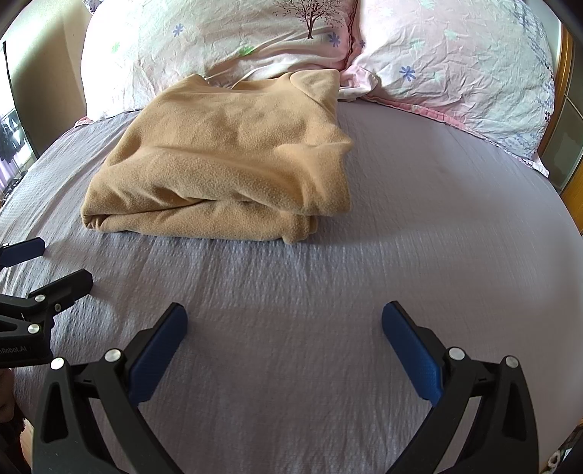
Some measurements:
range to the point at <219, 347>: 9.4cm.
depth separation the point at <290, 431> to the point at <370, 282>: 4.6cm.
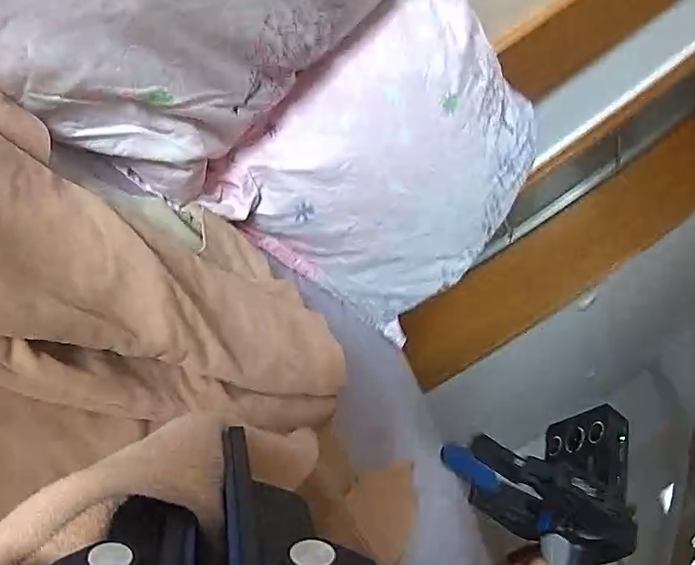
range to the point at <661, 448>: 419.7cm.
depth separation the point at <89, 119> to the point at <652, 91>: 54.9cm.
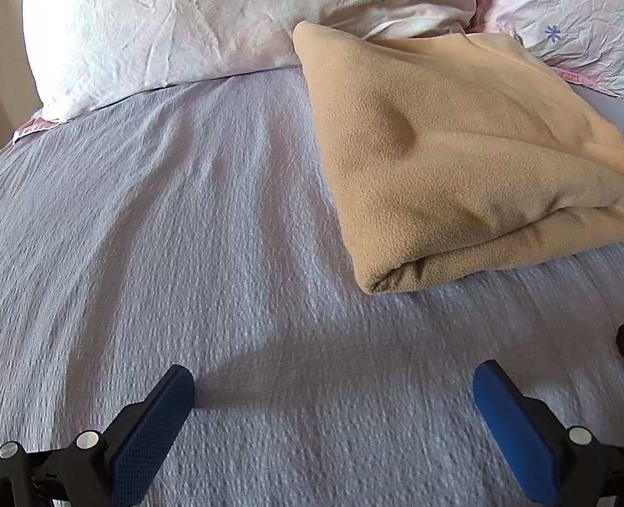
range to the point at <335, 172>: 13.8cm.
depth separation the point at <360, 354> to the point at <314, 49>: 7.4cm.
